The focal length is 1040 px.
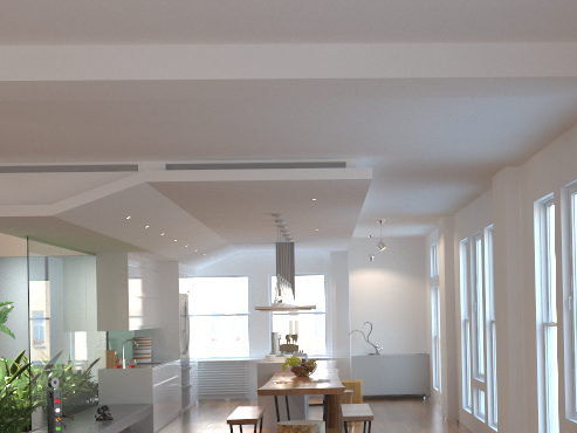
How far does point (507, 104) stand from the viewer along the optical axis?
20.8 ft

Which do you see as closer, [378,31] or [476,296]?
[378,31]

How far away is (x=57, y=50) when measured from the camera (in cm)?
531

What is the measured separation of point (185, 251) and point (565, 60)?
9782 mm

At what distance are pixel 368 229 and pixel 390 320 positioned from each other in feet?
7.91

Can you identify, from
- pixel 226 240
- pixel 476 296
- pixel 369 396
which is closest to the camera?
pixel 476 296

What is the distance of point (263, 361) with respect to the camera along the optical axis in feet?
45.4

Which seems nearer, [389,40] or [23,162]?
[389,40]

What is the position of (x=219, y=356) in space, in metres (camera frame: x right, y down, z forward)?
(-1.21, 2.46, 18.25)

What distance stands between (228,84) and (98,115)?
58.9 inches

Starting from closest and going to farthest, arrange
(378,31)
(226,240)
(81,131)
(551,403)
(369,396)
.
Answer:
(378,31) < (81,131) < (551,403) < (226,240) < (369,396)

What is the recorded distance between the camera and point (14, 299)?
1390 cm

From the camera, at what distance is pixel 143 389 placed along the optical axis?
1307cm

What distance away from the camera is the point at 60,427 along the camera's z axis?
9446 millimetres

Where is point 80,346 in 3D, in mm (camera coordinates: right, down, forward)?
(-2416, 1528, 12274)

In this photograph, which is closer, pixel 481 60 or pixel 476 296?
pixel 481 60

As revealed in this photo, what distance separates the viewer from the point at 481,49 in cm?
524

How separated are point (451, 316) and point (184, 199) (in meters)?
5.24

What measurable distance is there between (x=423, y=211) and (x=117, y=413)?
4.44m

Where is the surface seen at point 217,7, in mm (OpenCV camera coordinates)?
(-305, -906, 4665)

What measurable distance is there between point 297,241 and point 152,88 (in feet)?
33.2

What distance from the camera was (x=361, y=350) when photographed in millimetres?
17529

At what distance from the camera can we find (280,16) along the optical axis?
15.8 ft
